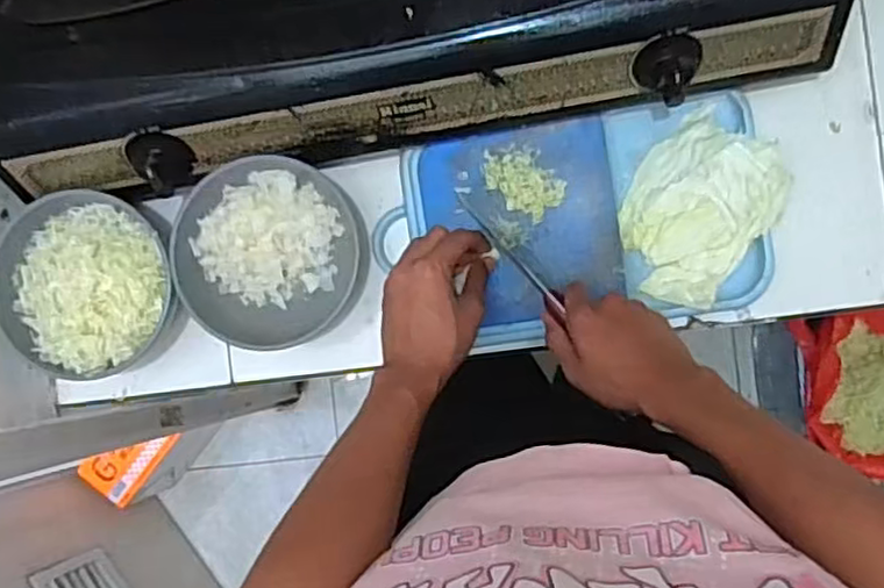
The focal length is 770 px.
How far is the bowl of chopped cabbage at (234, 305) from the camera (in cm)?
68.5
